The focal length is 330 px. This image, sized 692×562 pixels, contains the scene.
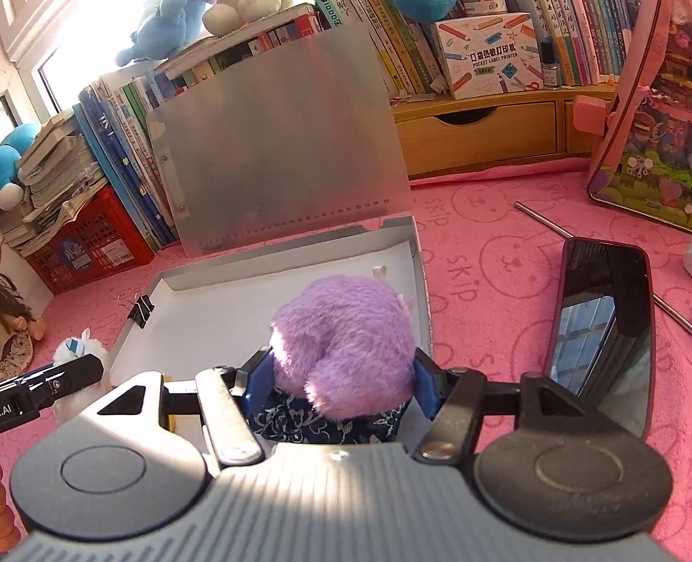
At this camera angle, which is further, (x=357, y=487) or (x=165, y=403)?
(x=165, y=403)

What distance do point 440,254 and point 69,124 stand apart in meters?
0.533

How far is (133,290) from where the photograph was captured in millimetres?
432

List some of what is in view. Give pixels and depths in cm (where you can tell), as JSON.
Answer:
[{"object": "dark blue floral pouch", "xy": [325, 424]}, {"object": "metal rod", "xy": [545, 221], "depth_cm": 27.6}, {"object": "white toy", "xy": [79, 350], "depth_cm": 16.6}, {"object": "purple fluffy toy", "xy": [345, 341], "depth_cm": 12.2}, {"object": "black phone", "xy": [604, 328], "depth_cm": 17.3}]

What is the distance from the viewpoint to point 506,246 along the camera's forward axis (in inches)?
10.89

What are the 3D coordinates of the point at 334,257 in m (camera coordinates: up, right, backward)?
(0.022, -0.011, -0.321)

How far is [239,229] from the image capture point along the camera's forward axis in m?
0.415

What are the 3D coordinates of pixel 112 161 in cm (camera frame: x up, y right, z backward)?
(17.1, -33.9, -38.5)

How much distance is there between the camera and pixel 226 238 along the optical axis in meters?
0.423

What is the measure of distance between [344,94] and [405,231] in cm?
16.6

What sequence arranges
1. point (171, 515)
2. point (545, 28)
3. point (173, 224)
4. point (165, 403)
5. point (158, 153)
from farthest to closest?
point (173, 224) → point (158, 153) → point (545, 28) → point (165, 403) → point (171, 515)

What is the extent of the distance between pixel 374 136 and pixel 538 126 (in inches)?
8.00

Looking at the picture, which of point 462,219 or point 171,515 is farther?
point 462,219

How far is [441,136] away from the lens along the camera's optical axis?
0.357 metres

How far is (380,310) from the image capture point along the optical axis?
0.425ft

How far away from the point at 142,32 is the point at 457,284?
1.687 feet

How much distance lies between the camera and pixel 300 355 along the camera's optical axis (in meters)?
0.127

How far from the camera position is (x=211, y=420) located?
7.0 cm
